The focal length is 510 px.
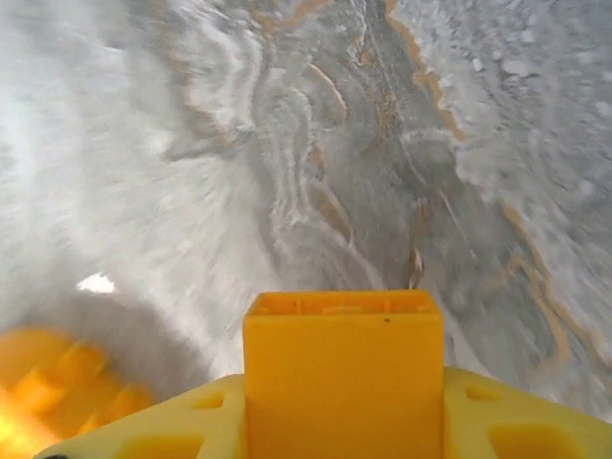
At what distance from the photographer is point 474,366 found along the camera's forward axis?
0.125 metres

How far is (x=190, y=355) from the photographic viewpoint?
0.438 feet

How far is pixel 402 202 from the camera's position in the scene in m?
0.122

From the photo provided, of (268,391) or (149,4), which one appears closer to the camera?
(268,391)

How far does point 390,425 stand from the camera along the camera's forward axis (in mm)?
77

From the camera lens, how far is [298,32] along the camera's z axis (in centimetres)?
12.1

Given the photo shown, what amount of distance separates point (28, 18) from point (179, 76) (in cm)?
4.2

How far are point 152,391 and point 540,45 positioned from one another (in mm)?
129

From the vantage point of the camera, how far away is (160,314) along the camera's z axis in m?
0.133

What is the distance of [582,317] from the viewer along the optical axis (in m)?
0.120

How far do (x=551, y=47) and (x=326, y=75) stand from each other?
5.3cm

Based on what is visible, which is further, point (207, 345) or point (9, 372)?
point (207, 345)

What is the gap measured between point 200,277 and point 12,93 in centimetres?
6.7

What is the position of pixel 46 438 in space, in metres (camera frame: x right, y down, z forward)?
(-0.051, 0.041, 0.106)

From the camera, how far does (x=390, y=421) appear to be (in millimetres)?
77

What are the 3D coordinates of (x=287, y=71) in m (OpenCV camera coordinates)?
(-0.005, -0.038, 0.122)

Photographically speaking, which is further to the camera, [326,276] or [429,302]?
[326,276]
